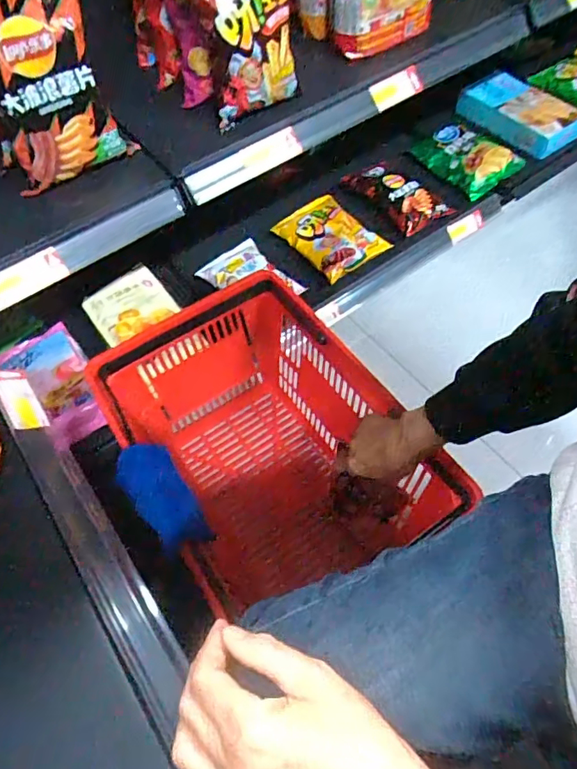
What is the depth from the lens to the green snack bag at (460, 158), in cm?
111.9
